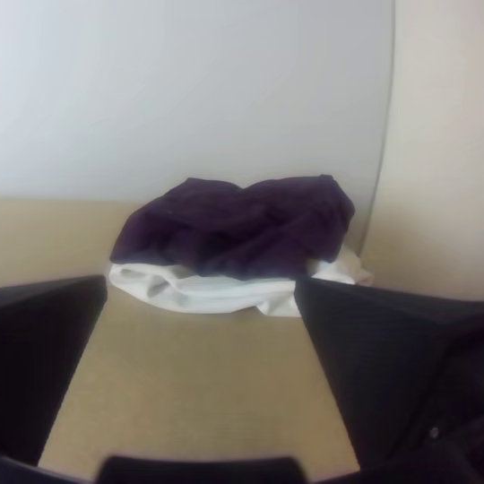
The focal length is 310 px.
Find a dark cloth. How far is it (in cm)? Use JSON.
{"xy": [224, 229], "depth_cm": 30.7}
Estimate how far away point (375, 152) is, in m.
0.744
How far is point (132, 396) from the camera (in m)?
0.192
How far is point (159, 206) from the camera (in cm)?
36.5
